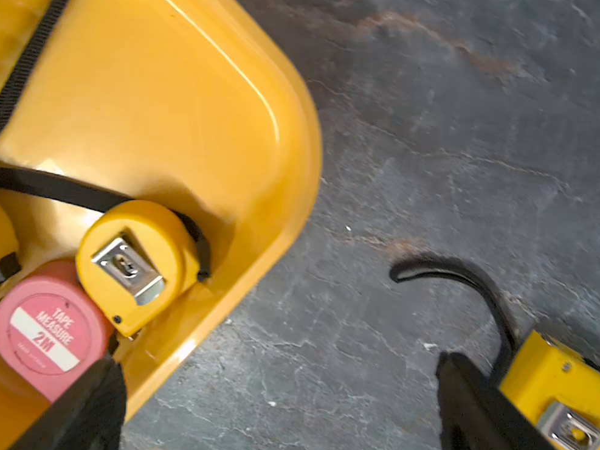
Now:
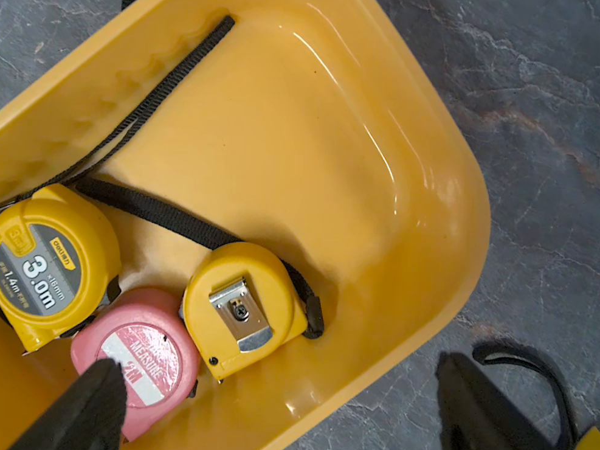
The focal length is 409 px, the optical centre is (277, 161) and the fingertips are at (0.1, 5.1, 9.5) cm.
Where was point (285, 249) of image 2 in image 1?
[177, 199]
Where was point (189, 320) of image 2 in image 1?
[85, 283]
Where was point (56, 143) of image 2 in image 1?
out of view
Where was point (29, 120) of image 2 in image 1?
out of view
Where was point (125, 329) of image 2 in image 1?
[28, 302]
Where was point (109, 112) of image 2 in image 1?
out of view
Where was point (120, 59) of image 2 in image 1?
out of view
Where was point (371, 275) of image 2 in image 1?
[263, 209]
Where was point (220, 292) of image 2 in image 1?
[101, 251]
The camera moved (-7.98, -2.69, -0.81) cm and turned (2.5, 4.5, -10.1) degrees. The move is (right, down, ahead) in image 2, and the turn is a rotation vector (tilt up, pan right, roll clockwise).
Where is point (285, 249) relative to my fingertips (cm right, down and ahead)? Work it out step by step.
In image 1: (177, 199)
Lens distortion: small
Without the rotation = (177, 199) rotated by (-2.5, -4.5, 10.1) degrees = (135, 197)
Shift in x = 135 - 285 = -150 px
Pixels from centre = 135 - 277 = -142 px
Depth = (focal length * move right - pixels from centre * move ahead) / shift = (409 * (-7.98) - (-142) * (-0.81)) / (-150) = (-3263.82 - 115.02) / (-150) = -3378.84 / (-150) = 22.5 cm
Right of the camera ~ 0.5 cm
Down from the camera ~ 4.5 cm
From the fingertips = (right, down, depth) - fingertips = (0.5, 4.5, 22.5) - (0.1, 5.1, 9.5) = (0.4, -0.6, 13.0) cm
Is that point where the fingertips would close? no
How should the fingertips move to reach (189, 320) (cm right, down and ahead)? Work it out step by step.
In image 1: (85, 283)
Lens distortion: small
Without the rotation = (85, 283) rotated by (-2.5, -4.5, 10.1) degrees = (20, 268)
Shift in x = 20 - 189 = -169 px
Pixels from centre = 20 - 277 = -257 px
Depth = (focal length * move right - pixels from centre * move ahead) / shift = (409 * (-7.98) - (-257) * (-0.81)) / (-169) = (-3263.82 - 208.17) / (-169) = -3471.99 / (-169) = 20.5 cm
Right of the camera ~ -4.4 cm
Down from the camera ~ 7.4 cm
From the fingertips = (right, down, depth) - fingertips = (-4.4, 7.4, 20.5) - (0.1, 5.1, 9.5) = (-4.5, 2.3, 11.0) cm
Is that point where the fingertips would close? no
